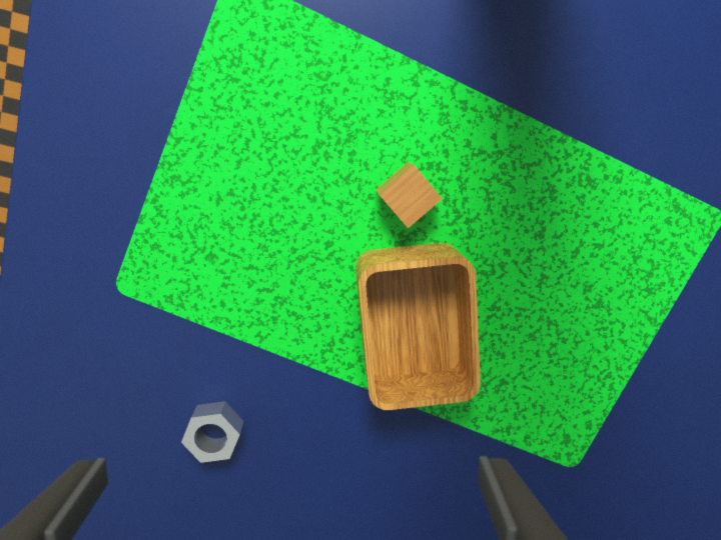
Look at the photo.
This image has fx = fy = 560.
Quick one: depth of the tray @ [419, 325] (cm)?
42.7 centimeters
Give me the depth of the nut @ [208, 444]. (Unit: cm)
43.5 centimeters
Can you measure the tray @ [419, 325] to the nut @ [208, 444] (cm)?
18.8 centimeters
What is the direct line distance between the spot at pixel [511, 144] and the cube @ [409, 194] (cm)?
8.9 centimeters
